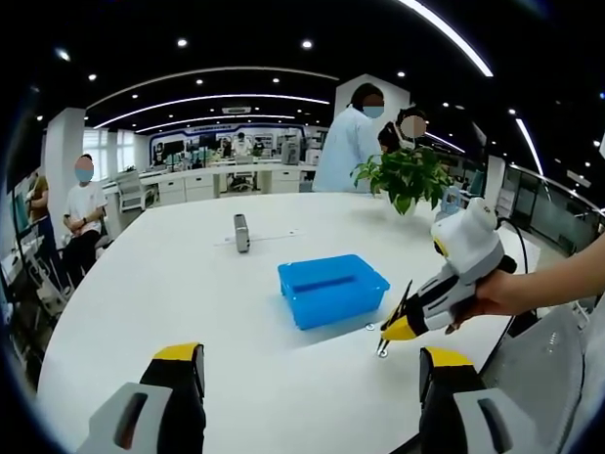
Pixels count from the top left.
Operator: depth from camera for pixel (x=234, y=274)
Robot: 41.7 cm
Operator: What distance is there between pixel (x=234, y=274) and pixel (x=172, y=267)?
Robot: 16.9 cm
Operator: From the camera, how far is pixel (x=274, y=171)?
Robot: 266.7 cm
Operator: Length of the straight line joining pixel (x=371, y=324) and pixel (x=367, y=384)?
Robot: 11.4 cm
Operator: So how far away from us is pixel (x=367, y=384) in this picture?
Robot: 19.5 cm
